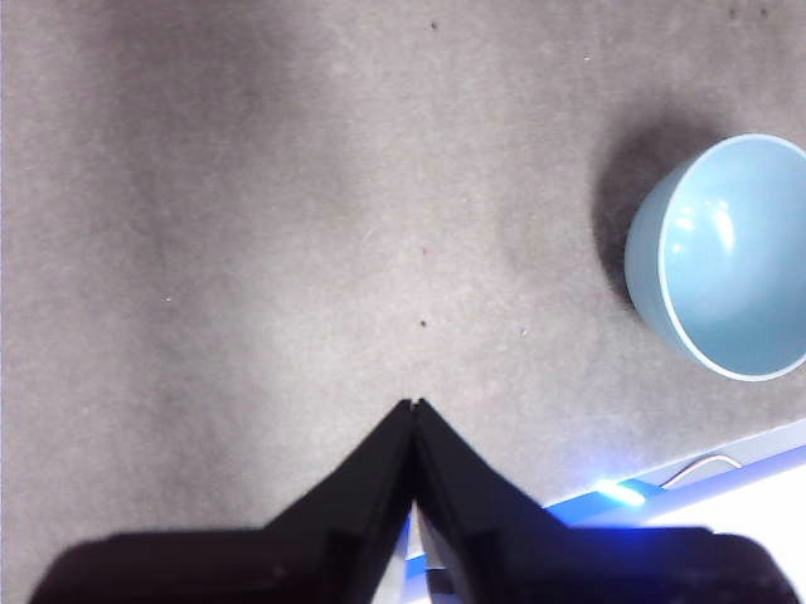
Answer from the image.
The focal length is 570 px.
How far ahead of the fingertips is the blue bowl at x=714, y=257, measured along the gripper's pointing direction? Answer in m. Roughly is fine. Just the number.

0.22

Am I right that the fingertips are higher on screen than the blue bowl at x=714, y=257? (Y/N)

N.

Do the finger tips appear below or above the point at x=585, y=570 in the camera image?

Above.

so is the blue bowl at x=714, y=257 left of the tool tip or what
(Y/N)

N.

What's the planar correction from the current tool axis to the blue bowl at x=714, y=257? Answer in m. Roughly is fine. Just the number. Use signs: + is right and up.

[0.18, -0.02]

